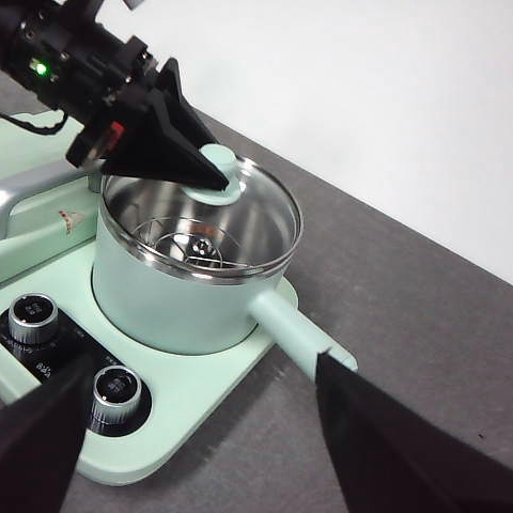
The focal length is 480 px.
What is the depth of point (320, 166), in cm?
77.3
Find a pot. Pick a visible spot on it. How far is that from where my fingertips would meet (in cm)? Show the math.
Where the fingertips would meet: at (208, 370), depth ≈ 12.3 cm
Pot: at (172, 282), depth ≈ 32.6 cm
Ahead = object depth - fingertip depth = 32.6 - 12.3 = 20.3 cm
Right of the fingertips ≈ -2.2 cm
Down from the fingertips ≈ -1.1 cm
Total distance = √(ahead² + right² + down²) = √(20.3² + (-2.2)² + (-1.1)²) = 20.4 cm
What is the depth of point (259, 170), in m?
0.412
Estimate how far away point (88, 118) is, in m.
0.316
